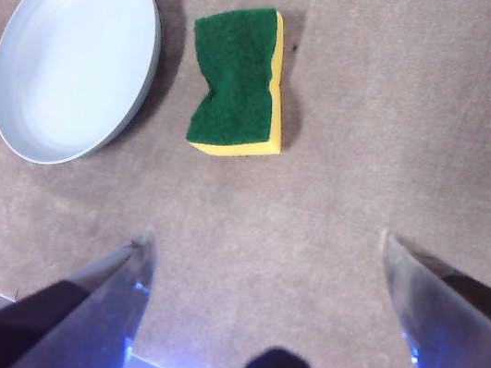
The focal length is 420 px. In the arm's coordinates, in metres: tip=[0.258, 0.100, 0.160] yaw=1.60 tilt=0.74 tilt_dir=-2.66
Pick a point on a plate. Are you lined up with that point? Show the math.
Plate: pixel (79, 46)
Where the gripper would land, going straight down: (357, 263)
Gap right in the image: about -0.251 m
Gap up in the image: about 0.203 m
Image right, in the arm's axes = (cos(yaw), sin(yaw)) = (cos(1.60), sin(1.60)) = (-0.029, 1.000)
Image up, in the arm's axes = (-sin(yaw), cos(yaw)) = (-1.000, -0.029)
Move = gap right * image right + gap up * image up = -0.251 * (-0.029, 1.000) + 0.203 * (-1.000, -0.029) = (-0.196, -0.257) m
Target = tip + move = (0.258, 0.100) + (-0.196, -0.257) = (0.062, -0.157) m
Distance to move = sqrt((-0.196)^2 + (-0.257)^2) = 0.323 m
Lined up (within 0.02 m)? 0.323 >= 0.02, so no
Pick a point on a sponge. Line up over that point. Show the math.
Sponge: pixel (239, 42)
Where the gripper would land, going straight down: (357, 263)
Gap right in the image: about -0.068 m
Gap up in the image: about 0.151 m
Image right, in the arm's axes = (cos(yaw), sin(yaw)) = (cos(1.60), sin(1.60)) = (-0.029, 1.000)
Image up, in the arm's axes = (-sin(yaw), cos(yaw)) = (-1.000, -0.029)
Move = gap right * image right + gap up * image up = -0.068 * (-0.029, 1.000) + 0.151 * (-1.000, -0.029) = (-0.149, -0.072) m
Target = tip + move = (0.258, 0.100) + (-0.149, -0.072) = (0.109, 0.028) m
Distance to move = sqrt((-0.149)^2 + (-0.072)^2) = 0.165 m
Lined up already (within 0.02 m)? 0.165 >= 0.02, so no
